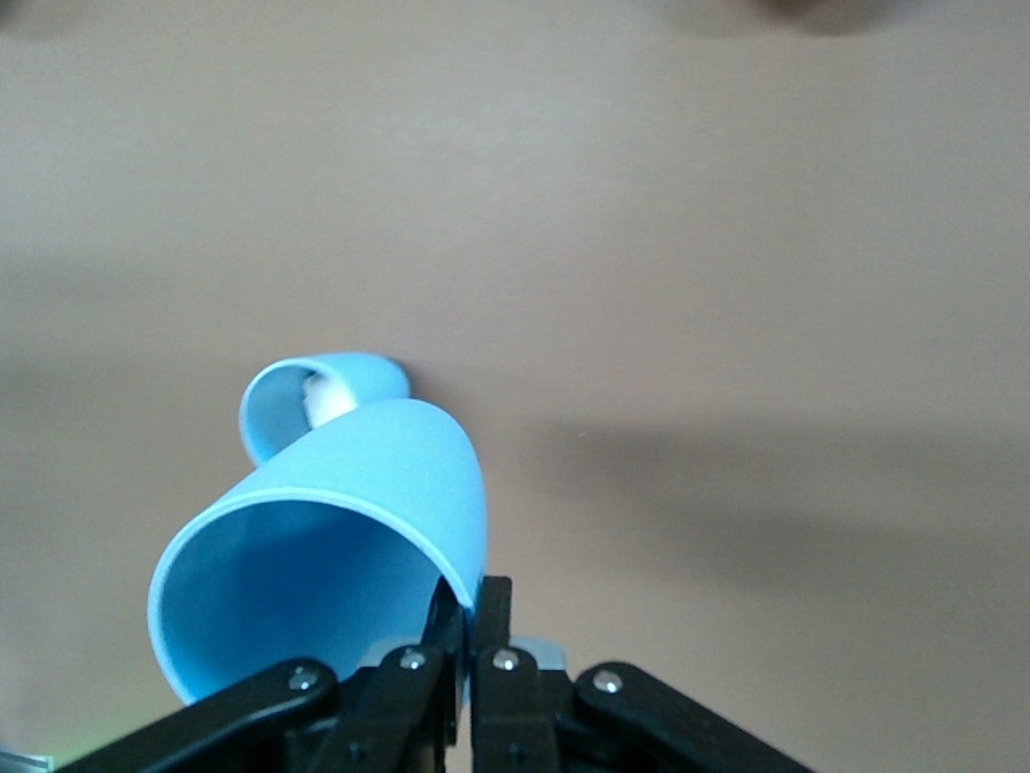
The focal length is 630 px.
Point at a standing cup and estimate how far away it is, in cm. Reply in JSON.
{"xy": [298, 401], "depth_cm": 41.3}
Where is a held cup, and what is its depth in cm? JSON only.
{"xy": [332, 546], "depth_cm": 21.9}
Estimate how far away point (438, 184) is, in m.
0.42
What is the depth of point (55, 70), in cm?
46.3
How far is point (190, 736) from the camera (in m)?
0.10
